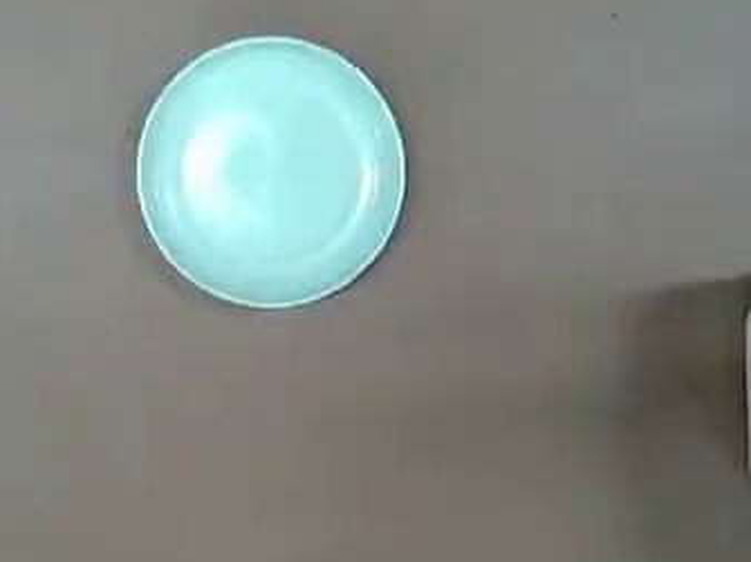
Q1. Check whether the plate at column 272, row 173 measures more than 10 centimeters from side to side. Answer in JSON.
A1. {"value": true}

